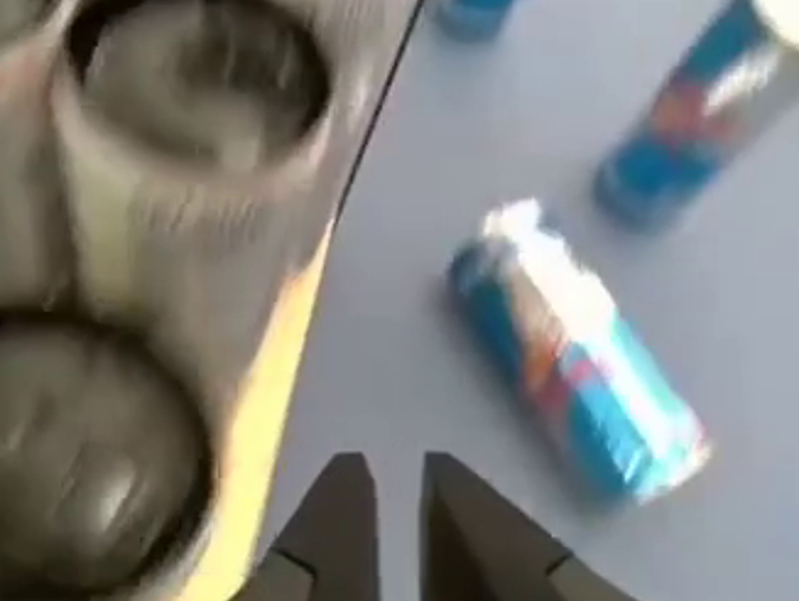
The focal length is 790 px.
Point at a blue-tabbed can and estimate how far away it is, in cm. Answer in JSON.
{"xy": [564, 347], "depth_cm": 34.0}
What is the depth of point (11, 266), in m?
0.212
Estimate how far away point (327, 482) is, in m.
0.093
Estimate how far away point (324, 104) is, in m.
0.161
